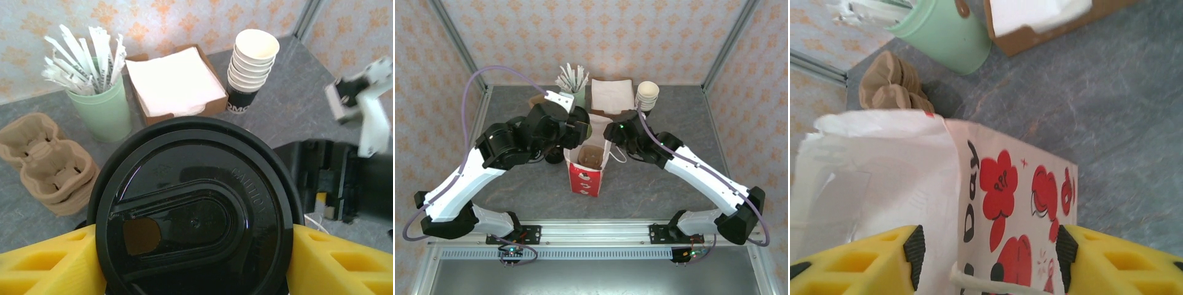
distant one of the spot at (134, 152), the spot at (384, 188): The spot at (384, 188)
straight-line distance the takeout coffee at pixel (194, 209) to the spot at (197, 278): 2.4 cm
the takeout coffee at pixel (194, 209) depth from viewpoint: 9.1 cm
